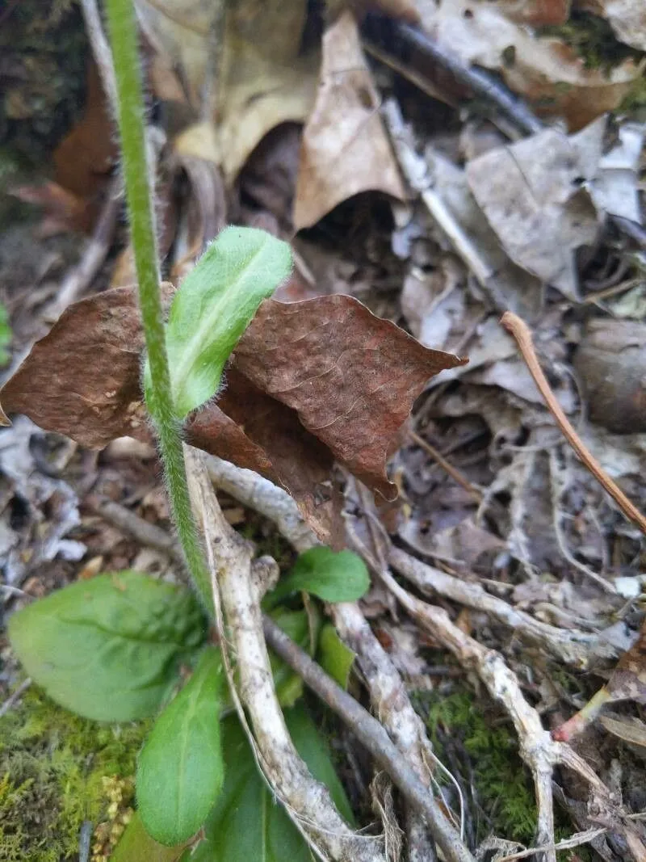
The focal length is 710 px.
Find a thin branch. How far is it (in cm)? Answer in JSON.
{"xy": [501, 612], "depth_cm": 18.2}
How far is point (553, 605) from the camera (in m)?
0.181
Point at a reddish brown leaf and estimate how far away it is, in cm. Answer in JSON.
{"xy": [341, 376], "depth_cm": 16.2}
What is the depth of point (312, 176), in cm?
24.5
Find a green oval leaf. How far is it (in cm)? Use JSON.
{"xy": [108, 644], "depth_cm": 18.3}
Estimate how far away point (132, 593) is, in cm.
19.0
